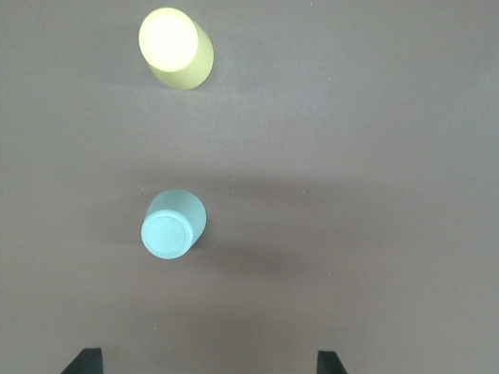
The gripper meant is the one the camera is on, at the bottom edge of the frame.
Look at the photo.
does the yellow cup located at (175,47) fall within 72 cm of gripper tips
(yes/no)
Yes.
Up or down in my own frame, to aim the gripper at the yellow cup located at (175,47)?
Up.
